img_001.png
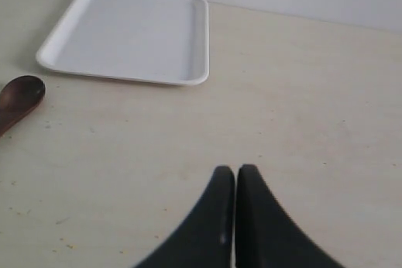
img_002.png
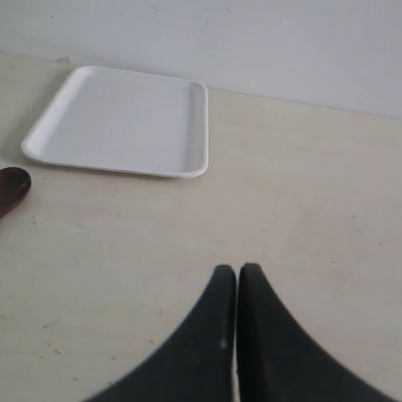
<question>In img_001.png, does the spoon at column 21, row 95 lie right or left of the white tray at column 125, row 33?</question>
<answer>Left.</answer>
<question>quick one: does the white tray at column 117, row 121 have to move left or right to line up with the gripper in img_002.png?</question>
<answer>Right.</answer>
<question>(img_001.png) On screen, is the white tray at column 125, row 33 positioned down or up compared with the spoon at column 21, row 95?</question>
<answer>Up.</answer>
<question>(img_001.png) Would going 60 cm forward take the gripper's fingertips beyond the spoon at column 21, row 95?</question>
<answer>Yes.</answer>
